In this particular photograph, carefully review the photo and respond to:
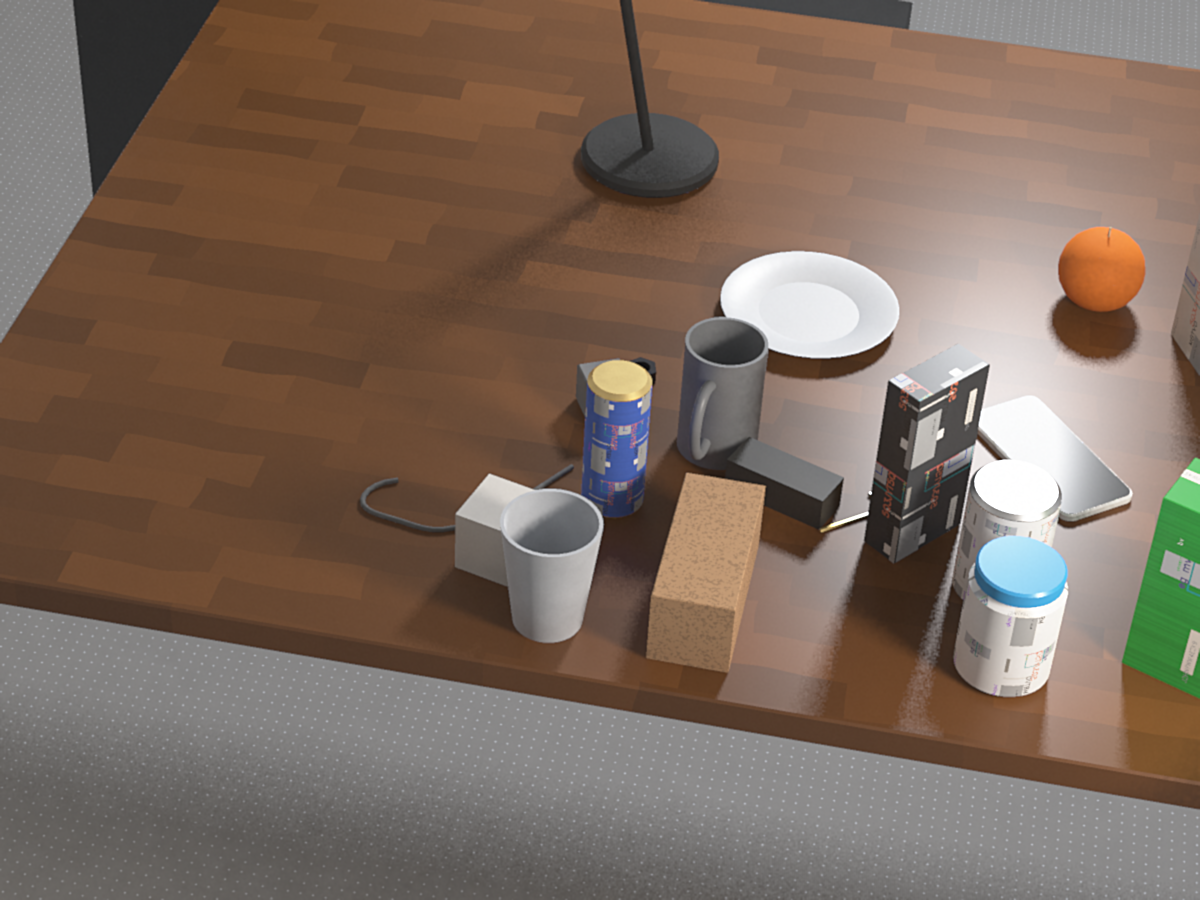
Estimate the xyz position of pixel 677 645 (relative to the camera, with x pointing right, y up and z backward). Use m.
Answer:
(0.061, -0.154, -1.944)

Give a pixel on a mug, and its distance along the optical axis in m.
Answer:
[720, 389], 2.088 m

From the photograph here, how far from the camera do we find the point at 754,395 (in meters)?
2.105

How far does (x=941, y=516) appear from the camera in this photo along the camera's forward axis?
207.2 cm

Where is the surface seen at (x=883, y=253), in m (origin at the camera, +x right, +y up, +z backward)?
(0.276, 0.192, -2.408)

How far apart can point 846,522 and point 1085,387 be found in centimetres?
31.0

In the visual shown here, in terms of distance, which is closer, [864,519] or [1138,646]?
[1138,646]

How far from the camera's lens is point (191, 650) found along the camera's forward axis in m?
3.224

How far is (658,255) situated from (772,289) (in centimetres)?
12.0

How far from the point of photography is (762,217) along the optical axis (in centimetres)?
244.7

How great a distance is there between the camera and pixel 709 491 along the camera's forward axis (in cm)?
201.5

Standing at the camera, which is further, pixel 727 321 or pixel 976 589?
pixel 727 321

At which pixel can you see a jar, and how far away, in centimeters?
(1011,616), 188.4 centimeters

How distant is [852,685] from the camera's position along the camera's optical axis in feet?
6.391

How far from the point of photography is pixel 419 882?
294.1 cm

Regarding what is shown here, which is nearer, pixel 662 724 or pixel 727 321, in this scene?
pixel 727 321

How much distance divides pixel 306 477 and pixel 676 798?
1092 mm

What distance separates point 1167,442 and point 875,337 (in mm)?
281

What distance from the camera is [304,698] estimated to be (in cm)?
316.6
